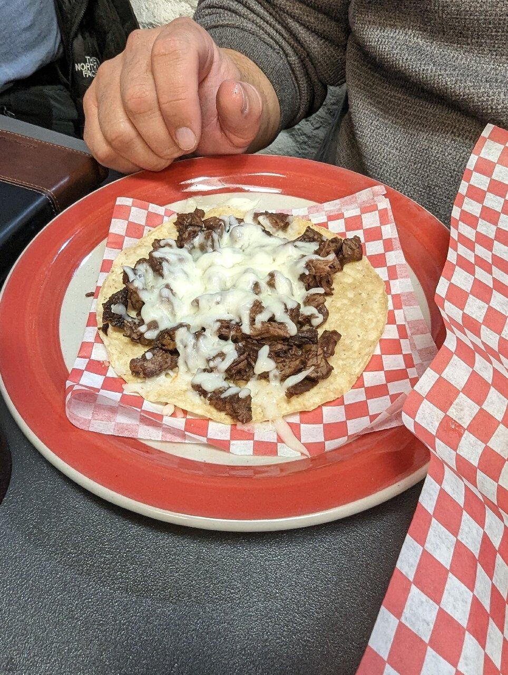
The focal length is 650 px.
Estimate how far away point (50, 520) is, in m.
0.302
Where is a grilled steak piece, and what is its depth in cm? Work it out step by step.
Location: (315, 363)
Edge pixels: (291, 397), (335, 330)
Apparent span = √((335 - 291)² + (397 - 330)²) = 80 px
Real span ≈ 4.3 cm
Depth = focal length × real span / apparent span = 650 × 4.3 / 80 = 34.9 cm
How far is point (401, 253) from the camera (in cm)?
39.1
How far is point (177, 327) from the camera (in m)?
0.359
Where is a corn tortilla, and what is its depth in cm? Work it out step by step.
Location: (267, 401)
Edge pixels: (105, 342), (382, 330)
Apparent span = √((382 - 105)² + (342 - 330)²) = 277 px
Real span ≈ 15.5 cm
Depth = focal length × real span / apparent span = 650 × 15.5 / 277 = 36.4 cm
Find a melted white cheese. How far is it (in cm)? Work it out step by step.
Location: (223, 295)
Edge pixels: (144, 331), (316, 248)
Apparent span = √((316 - 144)² + (331 - 248)²) = 191 px
Real span ≈ 11.0 cm
Depth = focal length × real span / apparent span = 650 × 11.0 / 191 = 37.4 cm
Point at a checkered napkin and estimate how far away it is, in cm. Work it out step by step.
Location: (306, 426)
Edge pixels: (66, 392), (422, 318)
Apparent span = √((422 - 66)² + (392 - 318)²) = 364 px
Real span ≈ 19.3 cm
Depth = focal length × real span / apparent span = 650 × 19.3 / 364 = 34.5 cm
